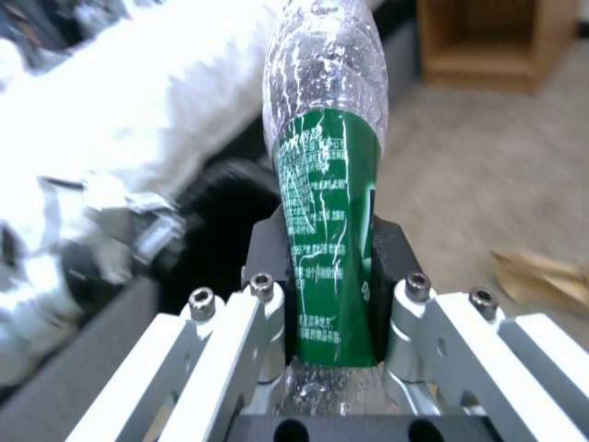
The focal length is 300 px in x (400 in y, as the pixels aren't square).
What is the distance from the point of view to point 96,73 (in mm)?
641

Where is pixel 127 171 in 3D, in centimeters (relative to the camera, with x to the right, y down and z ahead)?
(-35.6, -8.1, 62.9)

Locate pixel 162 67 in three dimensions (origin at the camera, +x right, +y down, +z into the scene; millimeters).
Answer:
(-298, -262, 668)

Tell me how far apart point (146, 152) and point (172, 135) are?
0.204 ft

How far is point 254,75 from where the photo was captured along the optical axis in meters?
0.750

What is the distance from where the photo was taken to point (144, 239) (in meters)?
0.383

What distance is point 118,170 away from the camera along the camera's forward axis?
24.35 inches

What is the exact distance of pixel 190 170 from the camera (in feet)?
2.332

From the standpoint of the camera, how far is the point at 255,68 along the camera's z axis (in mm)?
749

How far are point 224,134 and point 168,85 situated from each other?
0.484ft

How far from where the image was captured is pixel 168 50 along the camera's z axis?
2.230 ft

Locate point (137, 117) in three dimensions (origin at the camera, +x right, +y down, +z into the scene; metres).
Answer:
(-0.343, -0.171, 0.646)

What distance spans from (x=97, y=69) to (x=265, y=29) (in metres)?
0.393

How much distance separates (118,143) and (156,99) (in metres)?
0.110

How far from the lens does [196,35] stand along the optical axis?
703 mm

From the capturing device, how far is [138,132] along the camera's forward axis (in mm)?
640
